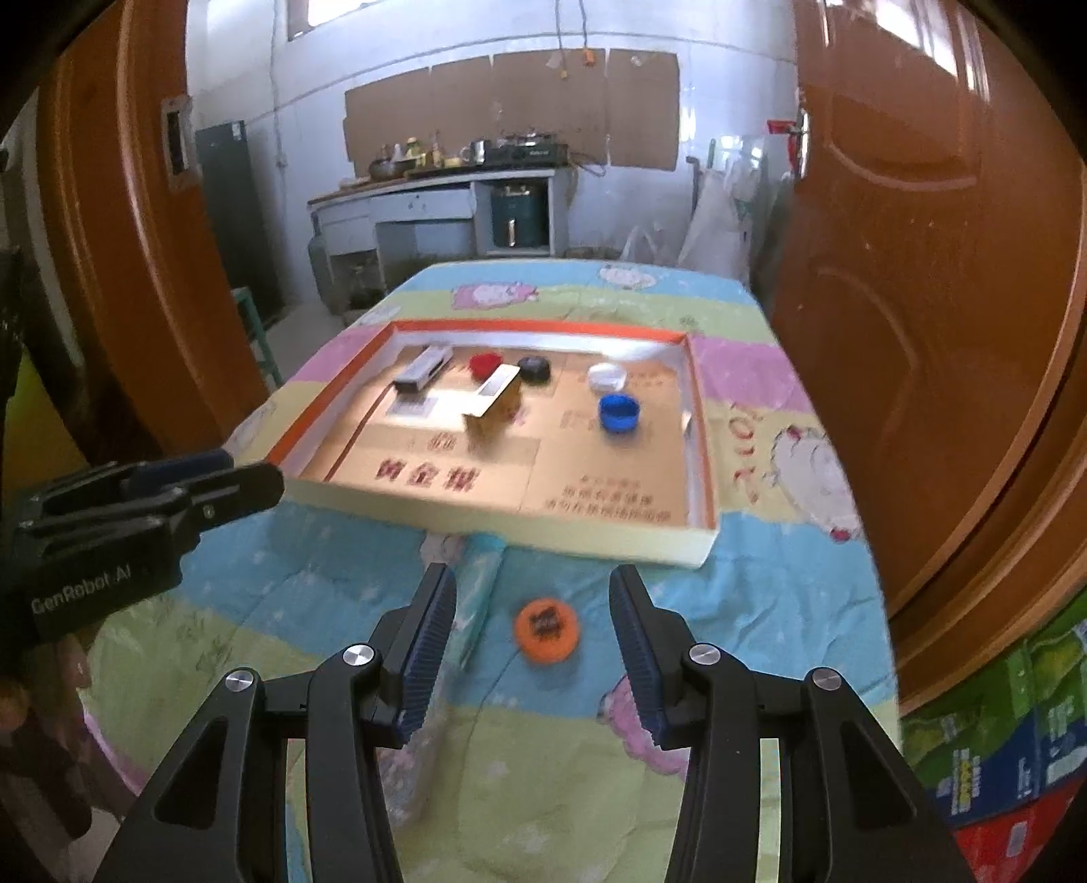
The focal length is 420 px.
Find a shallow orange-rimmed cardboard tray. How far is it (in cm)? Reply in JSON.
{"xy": [700, 435], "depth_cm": 26.7}
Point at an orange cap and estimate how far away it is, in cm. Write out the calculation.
Location: (545, 629)
Edges: (513, 631), (580, 631)
Apparent span = 580 - 513 = 67 px
True span ~ 3.2 cm
Distance from the camera = focal length * true span / apparent span = 420 * 3.2 / 67 = 20.1 cm
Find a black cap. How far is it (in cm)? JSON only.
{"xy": [535, 369], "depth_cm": 34.8}
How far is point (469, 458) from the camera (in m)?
0.29
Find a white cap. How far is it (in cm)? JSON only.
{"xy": [607, 375], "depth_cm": 33.7}
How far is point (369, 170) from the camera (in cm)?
152.2
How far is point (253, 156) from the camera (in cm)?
171.2
